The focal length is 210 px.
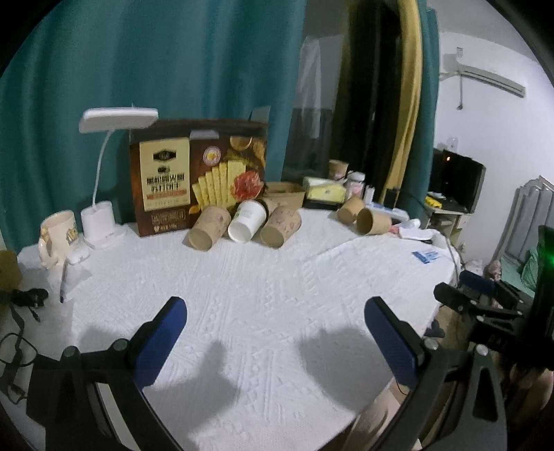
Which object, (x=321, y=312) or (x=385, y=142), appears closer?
(x=321, y=312)

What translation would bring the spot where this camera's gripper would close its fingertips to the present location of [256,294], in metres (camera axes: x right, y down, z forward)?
(-0.028, 0.056, 0.192)

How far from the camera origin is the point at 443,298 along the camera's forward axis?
0.150 meters

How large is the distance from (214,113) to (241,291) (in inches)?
19.60

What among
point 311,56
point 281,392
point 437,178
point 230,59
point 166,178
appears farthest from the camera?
point 437,178

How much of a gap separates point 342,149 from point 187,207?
1.132m

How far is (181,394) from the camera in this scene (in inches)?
6.43

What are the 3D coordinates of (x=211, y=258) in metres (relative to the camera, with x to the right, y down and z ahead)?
(-0.121, 0.042, 0.393)

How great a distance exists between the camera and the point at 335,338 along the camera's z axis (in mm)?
258

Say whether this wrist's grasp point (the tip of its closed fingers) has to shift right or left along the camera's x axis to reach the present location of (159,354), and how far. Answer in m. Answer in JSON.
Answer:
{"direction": "left", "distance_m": 0.051}

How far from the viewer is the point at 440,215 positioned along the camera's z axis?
3.704 ft

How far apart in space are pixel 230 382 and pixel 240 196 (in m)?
0.425

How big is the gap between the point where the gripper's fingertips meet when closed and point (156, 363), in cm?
8.2

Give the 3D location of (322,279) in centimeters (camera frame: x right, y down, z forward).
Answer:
(8.6, 7.8, 37.0)

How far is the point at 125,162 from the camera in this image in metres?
0.429

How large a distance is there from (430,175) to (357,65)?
1.034 m

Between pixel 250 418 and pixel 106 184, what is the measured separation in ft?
1.927

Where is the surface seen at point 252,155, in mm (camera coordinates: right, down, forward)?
(-53, -196, 493)

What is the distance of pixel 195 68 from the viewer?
0.394 metres

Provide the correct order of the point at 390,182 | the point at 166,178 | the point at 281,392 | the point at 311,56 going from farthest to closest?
1. the point at 311,56
2. the point at 390,182
3. the point at 166,178
4. the point at 281,392

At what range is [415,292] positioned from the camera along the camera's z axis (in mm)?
346

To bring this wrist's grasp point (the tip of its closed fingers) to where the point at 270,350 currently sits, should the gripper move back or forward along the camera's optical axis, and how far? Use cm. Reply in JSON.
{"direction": "forward", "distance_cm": 10.6}

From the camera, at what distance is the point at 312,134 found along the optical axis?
4.607 feet

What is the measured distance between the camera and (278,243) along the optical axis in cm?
43.9

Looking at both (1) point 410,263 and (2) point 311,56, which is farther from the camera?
(2) point 311,56

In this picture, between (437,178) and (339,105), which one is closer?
(339,105)

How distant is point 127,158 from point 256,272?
44.0cm
